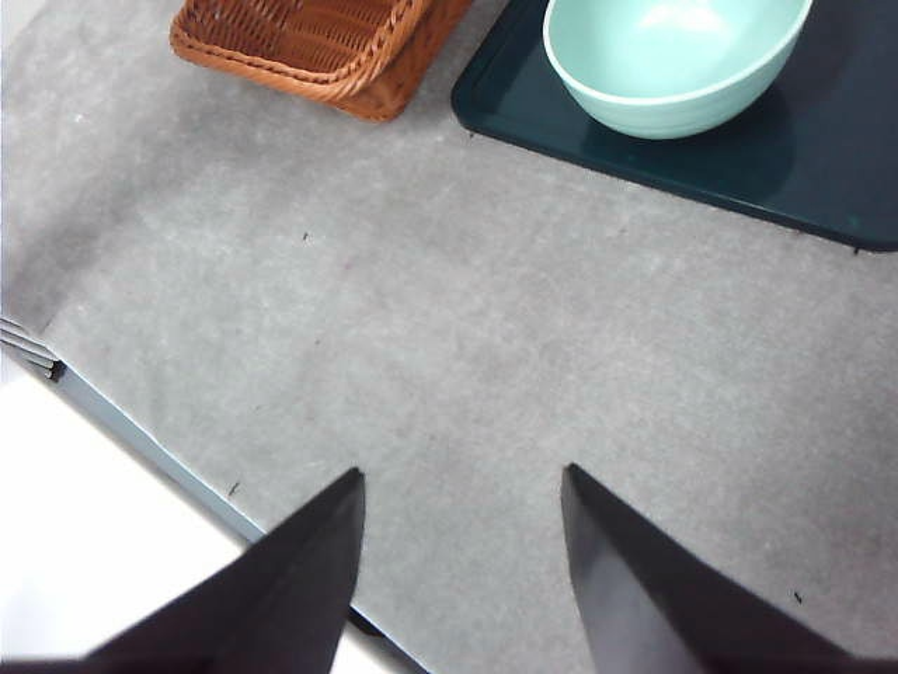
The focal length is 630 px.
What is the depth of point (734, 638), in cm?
6.9
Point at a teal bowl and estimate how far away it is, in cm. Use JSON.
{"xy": [660, 69], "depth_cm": 35.1}
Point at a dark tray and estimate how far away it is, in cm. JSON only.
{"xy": [806, 160], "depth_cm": 30.2}
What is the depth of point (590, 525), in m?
0.099
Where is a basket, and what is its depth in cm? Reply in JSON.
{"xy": [375, 76], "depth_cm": 35.1}
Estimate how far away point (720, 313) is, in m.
0.293
